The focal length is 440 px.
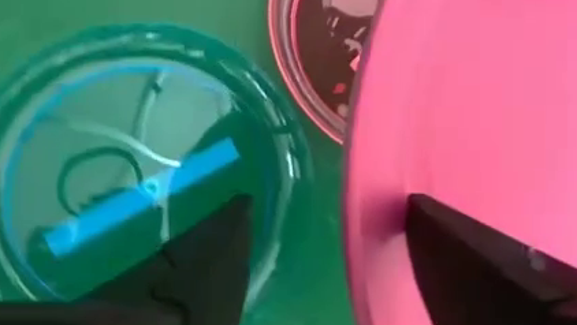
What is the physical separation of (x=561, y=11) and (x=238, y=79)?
14.8cm

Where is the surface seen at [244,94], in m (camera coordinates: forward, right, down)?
(0.231, -0.023, -0.036)

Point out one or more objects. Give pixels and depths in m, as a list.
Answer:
- pink plate [529,78]: 0.130 m

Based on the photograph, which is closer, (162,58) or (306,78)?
(162,58)

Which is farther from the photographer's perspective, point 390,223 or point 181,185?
point 181,185

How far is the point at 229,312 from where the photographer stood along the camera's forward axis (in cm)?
8.4

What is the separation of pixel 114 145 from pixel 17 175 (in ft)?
0.136

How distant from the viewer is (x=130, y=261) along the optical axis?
0.202 meters

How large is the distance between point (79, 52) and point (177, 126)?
5.6cm

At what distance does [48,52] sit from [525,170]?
0.658 feet

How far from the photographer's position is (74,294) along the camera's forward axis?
0.630ft

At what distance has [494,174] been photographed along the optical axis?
0.130m

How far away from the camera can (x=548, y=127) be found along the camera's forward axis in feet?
0.441

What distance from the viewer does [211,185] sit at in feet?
0.719

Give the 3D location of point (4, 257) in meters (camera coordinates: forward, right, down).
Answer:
(0.184, -0.118, 0.039)

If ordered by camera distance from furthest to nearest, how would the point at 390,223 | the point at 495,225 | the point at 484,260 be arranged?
1. the point at 495,225
2. the point at 390,223
3. the point at 484,260

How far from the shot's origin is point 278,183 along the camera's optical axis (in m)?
0.232

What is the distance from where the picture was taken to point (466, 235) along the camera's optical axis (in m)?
0.082
